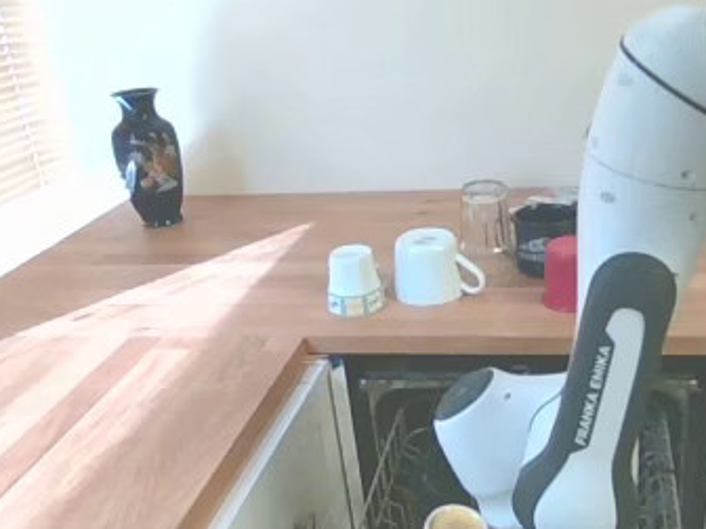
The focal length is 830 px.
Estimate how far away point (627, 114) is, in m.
0.58
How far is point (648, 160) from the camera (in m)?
0.58
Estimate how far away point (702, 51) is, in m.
0.55
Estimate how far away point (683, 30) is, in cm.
55.6
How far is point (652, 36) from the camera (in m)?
0.56
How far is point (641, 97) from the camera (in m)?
0.57
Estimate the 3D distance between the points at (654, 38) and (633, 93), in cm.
3.8
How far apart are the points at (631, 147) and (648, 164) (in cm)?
1.7
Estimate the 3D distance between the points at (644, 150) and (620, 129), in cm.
2.3
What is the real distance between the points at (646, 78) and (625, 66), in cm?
2.3
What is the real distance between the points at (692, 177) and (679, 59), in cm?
8.1
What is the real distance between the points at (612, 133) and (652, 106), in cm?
3.6
